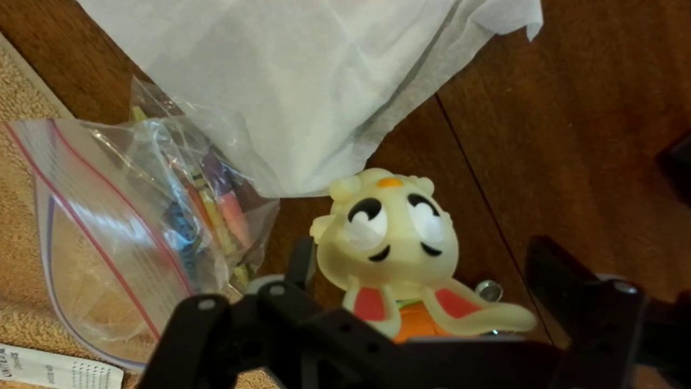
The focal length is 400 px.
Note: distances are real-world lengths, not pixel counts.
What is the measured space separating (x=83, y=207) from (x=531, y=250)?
16.8 centimetres

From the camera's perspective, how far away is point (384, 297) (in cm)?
14.8

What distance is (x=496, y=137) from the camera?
231 mm

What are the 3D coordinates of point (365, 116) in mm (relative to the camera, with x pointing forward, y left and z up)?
(205, -9, 41)

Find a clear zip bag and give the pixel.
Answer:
[124, 232]

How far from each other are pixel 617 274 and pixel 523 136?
0.426ft

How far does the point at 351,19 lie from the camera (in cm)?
18.7

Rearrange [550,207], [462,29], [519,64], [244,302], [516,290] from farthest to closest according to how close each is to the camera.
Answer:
[516,290] → [550,207] → [519,64] → [462,29] → [244,302]

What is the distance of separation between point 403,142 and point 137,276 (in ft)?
0.492

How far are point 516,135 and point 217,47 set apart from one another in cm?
17.2

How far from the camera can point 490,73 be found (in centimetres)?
21.7

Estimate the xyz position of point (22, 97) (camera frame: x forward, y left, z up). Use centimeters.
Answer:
(19.9, 16.3, 5.0)

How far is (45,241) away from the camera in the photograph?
0.151m

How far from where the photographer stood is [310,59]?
19.8 centimetres

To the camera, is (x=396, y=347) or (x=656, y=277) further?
(x=656, y=277)

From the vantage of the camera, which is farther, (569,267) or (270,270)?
(270,270)

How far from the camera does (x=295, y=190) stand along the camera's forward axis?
0.220m

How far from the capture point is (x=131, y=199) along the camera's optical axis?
15.7 centimetres
